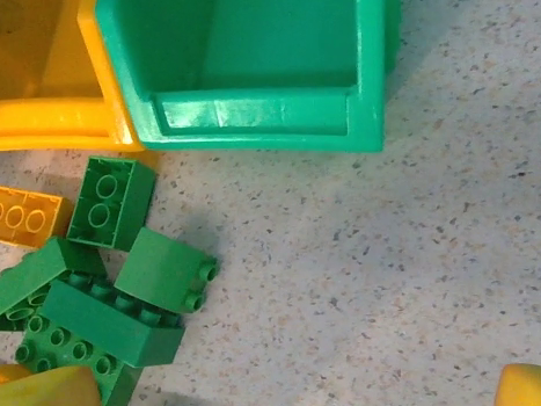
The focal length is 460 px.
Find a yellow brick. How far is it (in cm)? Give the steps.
Position in the image: (15, 216)
Edge pixels: (14, 246), (24, 190)
Span in the image = √((24 - 14)² + (246 - 190)²) = 57 px
Real span ≈ 3.4 cm
Depth = focal length × real span / span in the image = 460 × 3.4 / 57 = 27.4 cm
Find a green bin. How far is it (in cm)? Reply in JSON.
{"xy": [264, 123], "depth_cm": 20.4}
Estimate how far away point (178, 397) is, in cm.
22.5
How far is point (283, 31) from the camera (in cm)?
25.3
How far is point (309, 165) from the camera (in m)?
0.234
